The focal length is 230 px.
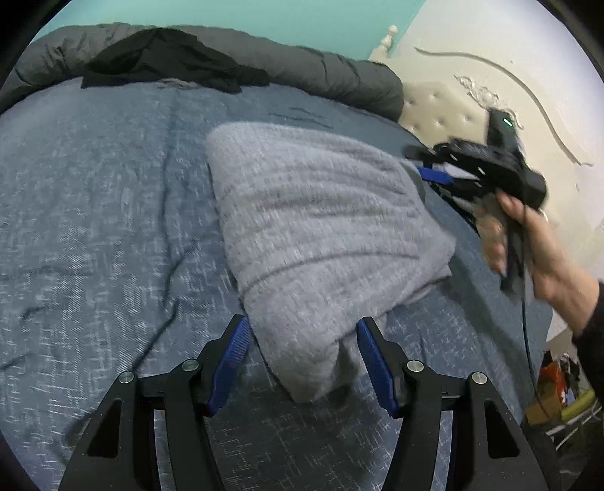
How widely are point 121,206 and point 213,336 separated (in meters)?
0.138

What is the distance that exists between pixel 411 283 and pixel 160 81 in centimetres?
63.3

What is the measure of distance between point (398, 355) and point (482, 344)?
248 millimetres

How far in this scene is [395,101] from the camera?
31.49 inches

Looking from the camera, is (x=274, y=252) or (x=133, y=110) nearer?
(x=274, y=252)

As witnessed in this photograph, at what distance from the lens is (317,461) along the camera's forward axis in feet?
0.339

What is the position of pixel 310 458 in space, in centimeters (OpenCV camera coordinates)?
(0.5, 11.7, 10.4)

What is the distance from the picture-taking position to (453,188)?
223 mm

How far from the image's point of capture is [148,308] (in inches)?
4.95

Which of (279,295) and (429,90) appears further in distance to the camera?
(429,90)

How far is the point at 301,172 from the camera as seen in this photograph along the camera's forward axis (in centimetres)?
15.8

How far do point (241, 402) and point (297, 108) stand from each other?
2.056 feet

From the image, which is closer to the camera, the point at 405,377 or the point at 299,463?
the point at 405,377

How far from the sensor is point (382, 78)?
0.724 meters

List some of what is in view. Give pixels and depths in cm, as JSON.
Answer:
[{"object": "dark blanket", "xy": [332, 72], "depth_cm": 67.4}, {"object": "blue bed", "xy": [106, 196], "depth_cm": 15.3}]

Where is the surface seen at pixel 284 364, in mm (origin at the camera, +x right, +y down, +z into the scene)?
(-9, 56, 119)

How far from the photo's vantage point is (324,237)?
147 mm

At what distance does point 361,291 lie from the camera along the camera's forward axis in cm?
14.2
